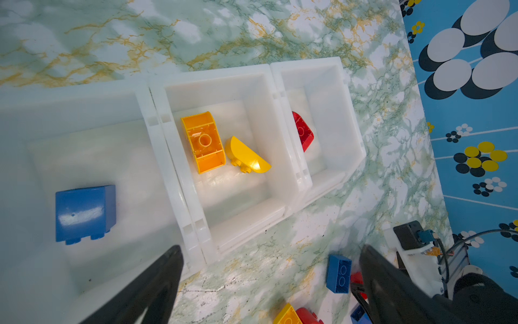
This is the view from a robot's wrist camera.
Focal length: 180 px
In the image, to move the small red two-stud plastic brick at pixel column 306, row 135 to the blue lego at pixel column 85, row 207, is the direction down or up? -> down
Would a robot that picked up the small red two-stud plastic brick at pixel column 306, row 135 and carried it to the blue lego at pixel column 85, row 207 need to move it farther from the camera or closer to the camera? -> closer
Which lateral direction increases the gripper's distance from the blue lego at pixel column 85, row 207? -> right
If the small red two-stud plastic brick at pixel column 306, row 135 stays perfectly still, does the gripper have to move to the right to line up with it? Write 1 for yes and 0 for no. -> 1
